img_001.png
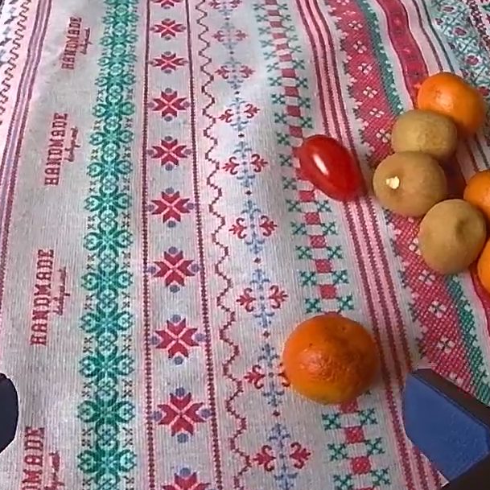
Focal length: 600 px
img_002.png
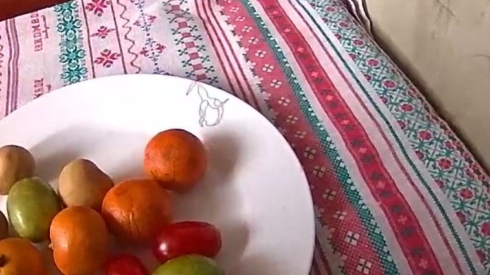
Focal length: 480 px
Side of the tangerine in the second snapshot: left.
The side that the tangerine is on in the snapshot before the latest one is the right.
